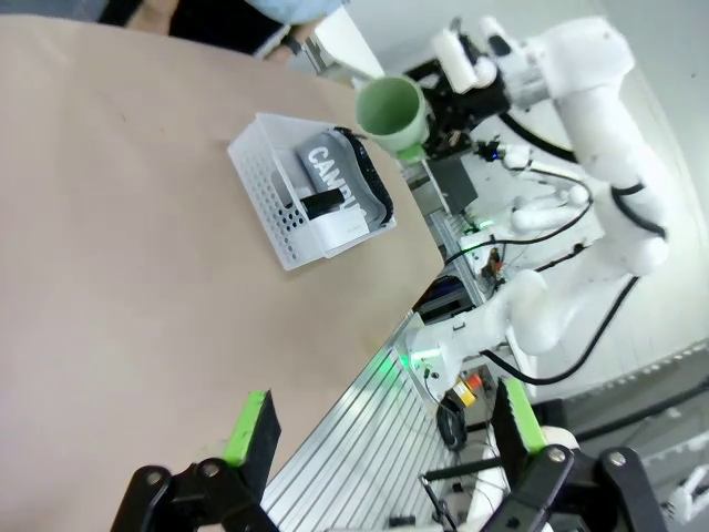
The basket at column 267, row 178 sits 50.5 centimeters from the camera.
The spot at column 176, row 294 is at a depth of 38.1 centimeters.
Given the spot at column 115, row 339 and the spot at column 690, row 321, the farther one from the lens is the spot at column 690, row 321.
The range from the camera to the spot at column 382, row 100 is 49.7 centimeters.
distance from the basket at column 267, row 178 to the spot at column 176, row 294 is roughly 20.2 centimeters
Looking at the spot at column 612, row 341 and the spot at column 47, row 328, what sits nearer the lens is the spot at column 47, row 328.
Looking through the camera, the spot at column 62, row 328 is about 26.5 centimeters away.
